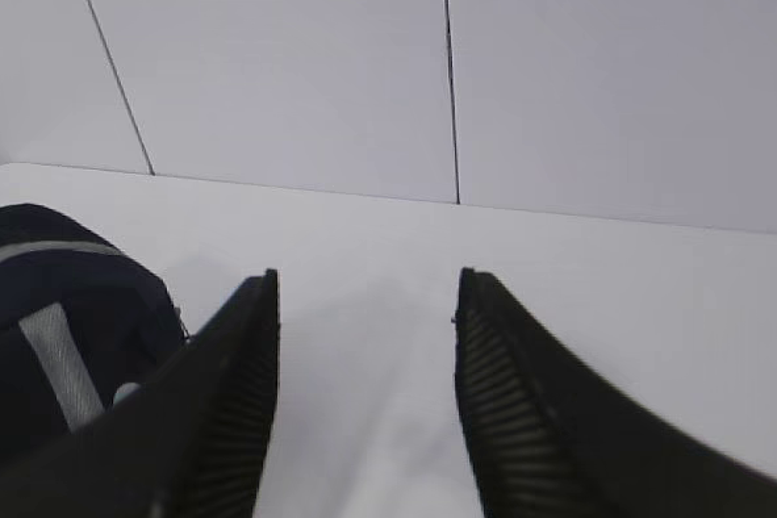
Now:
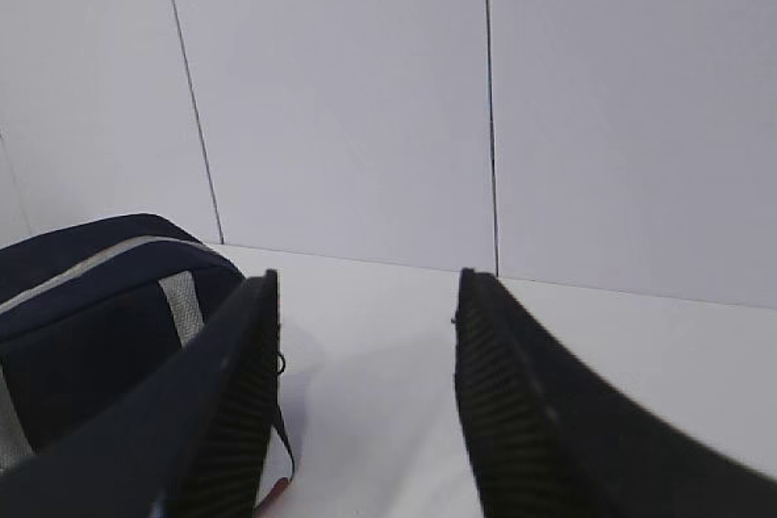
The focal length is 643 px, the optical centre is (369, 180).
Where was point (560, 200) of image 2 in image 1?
[527, 122]
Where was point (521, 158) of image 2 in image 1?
[481, 76]
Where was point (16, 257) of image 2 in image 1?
out of view
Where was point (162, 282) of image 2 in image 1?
[23, 323]
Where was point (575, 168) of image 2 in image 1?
[543, 87]
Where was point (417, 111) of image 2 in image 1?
[358, 24]
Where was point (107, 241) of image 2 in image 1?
out of view
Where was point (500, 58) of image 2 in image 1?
out of view
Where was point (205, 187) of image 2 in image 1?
[124, 115]
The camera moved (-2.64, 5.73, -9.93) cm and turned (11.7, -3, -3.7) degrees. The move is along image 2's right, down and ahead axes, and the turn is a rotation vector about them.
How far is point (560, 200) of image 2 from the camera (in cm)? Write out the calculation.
Same point in image 1: (527, 122)
Lens distortion: small
Corrected for the turn = (527, 122) rotated by (-11.7, 3, 3.7) degrees = (563, 266)
Parallax in y = 266 - 200 = 66 px
Pixels from centre = 266 - 180 = 86 px
Depth = (focal length · move down - pixels from centre · move ahead) / parallax = (643 · 5.73 - 86 · (-9.93)) / 66 = (3684.39 - (-853.98)) / 66 = 4538.37 / 66 = 68.8 cm
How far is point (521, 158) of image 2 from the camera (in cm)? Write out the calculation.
Same point in image 1: (481, 76)
Lens distortion: small
Corrected for the turn = (481, 76) rotated by (-11.7, 3, 3.7) degrees = (517, 216)
Parallax in y = 216 - 158 = 58 px
Pixels from centre = 216 - 180 = 36 px
Depth = (focal length · move down - pixels from centre · move ahead) / parallax = (643 · 5.73 - 36 · (-9.93)) / 58 = (3684.39 - (-357.48)) / 58 = 4041.87 / 58 = 69.7 cm
